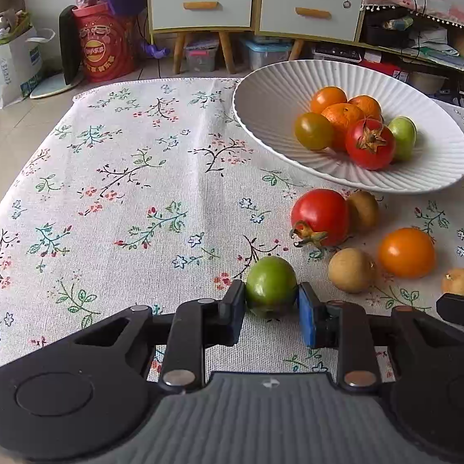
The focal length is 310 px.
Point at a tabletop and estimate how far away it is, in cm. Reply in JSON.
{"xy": [115, 200], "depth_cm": 20.8}
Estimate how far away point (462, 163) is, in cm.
20.8
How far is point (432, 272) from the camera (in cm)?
18.9
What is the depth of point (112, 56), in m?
0.997
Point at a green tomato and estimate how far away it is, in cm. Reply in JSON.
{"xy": [272, 286], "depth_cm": 14.3}
